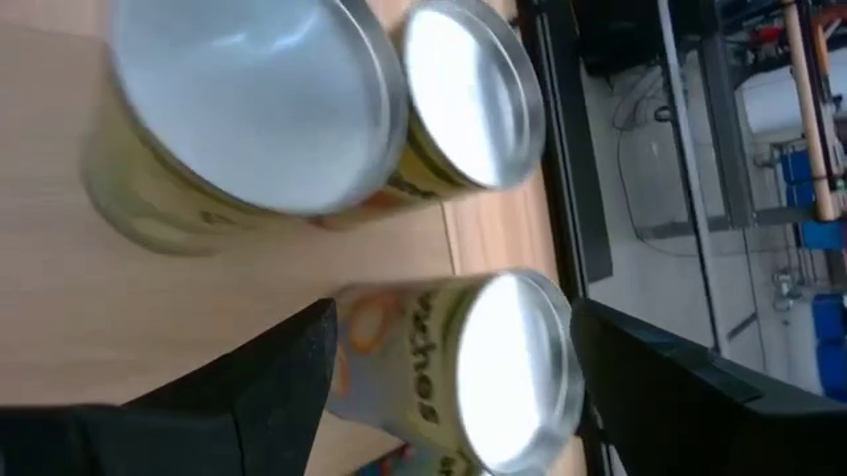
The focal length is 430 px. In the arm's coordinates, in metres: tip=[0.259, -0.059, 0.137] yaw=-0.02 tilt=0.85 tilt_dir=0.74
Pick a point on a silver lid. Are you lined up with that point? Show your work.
Silver lid: pixel (262, 83)
Going straight down, the gripper lands at: (424, 313)
Offset right in the image ≈ -0.049 m
Offset up in the image ≈ 0.051 m
Image right, in the arm's axes = (cos(yaw), sin(yaw)) = (cos(-0.02), sin(-0.02)) = (1.000, -0.020)
Image up, in the arm's axes = (-sin(yaw), cos(yaw)) = (0.020, 1.000)
Move = offset right * image right + offset up * image up = -0.049 * (1.000, -0.020) + 0.051 * (0.020, 1.000) = (-0.048, 0.052) m
New position = tip + move = (0.259, -0.059) + (-0.048, 0.052) = (0.211, -0.007) m
Length of the move = sqrt((-0.048)^2 + 0.052^2) = 0.071 m
Lined up (within 0.02 m)? 0.071 >= 0.02, so no
